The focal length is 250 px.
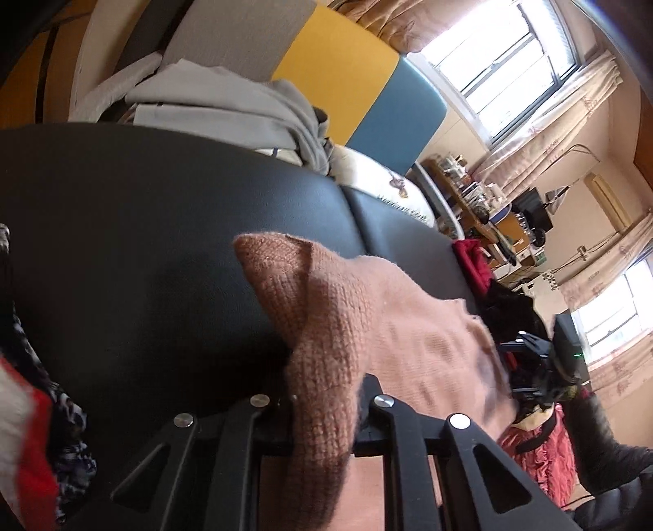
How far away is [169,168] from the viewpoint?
0.792 ft

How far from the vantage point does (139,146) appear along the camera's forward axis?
8.94 inches

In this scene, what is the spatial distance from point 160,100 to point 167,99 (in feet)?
0.05

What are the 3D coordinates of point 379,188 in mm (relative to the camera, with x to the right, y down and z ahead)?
(191, -316, 775)

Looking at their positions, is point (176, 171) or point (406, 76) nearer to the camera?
point (176, 171)

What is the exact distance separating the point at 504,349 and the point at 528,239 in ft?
7.15

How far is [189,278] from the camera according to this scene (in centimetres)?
20.1

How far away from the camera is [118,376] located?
0.13m

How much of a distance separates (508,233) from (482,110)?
1.23 metres

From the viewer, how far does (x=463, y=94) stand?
1002mm

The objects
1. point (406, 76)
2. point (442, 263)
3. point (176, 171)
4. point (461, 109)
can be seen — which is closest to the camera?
point (176, 171)

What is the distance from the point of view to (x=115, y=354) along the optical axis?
0.13 meters

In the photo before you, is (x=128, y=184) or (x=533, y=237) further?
(x=533, y=237)

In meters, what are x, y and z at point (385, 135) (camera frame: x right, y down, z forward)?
(0.258, -0.606, 0.878)

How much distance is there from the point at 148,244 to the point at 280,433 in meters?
0.21

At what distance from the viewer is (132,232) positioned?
18.4 cm

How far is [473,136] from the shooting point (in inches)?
48.66

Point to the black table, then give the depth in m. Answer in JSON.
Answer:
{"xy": [123, 229], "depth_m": 0.178}
